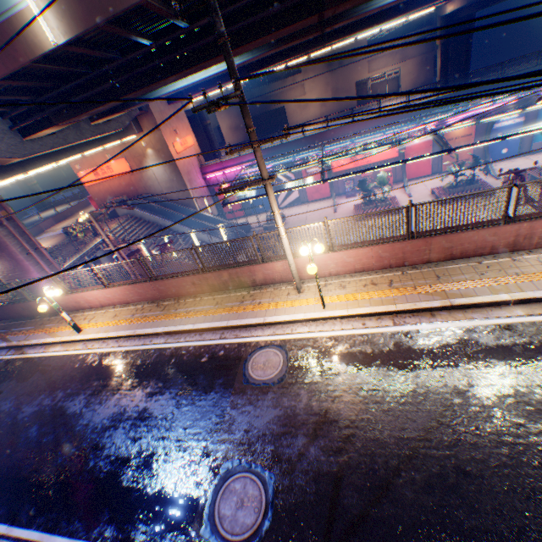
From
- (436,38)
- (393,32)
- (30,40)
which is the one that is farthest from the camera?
(393,32)

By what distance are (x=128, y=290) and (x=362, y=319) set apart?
395 inches

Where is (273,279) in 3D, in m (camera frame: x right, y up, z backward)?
(0.08, -0.34, -10.47)

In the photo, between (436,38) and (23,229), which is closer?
(436,38)

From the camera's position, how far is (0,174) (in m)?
14.9

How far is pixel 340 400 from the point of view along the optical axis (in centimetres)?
642

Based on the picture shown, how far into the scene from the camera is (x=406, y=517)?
452 cm

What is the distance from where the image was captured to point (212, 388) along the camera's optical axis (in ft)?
25.5

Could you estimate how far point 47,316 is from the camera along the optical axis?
46.8ft

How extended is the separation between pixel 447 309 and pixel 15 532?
38.9ft

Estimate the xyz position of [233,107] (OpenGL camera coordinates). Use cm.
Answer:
(-642, 2791, -4616)

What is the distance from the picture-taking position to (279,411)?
21.8 ft

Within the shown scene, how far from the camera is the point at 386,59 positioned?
39.6 metres

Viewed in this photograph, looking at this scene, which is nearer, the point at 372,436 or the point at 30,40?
the point at 372,436

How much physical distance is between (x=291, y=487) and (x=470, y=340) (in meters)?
5.33

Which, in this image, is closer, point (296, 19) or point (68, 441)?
point (68, 441)

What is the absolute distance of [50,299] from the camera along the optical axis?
13.5m

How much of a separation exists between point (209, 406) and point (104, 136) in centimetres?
2369

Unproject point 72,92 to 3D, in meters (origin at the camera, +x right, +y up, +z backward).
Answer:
(-9.60, 8.62, -13.10)

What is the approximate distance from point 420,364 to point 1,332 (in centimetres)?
1954

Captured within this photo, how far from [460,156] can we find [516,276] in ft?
83.8

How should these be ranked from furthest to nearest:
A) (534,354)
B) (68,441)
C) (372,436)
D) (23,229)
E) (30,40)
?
(23,229), (30,40), (68,441), (534,354), (372,436)

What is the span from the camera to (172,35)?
10.9m
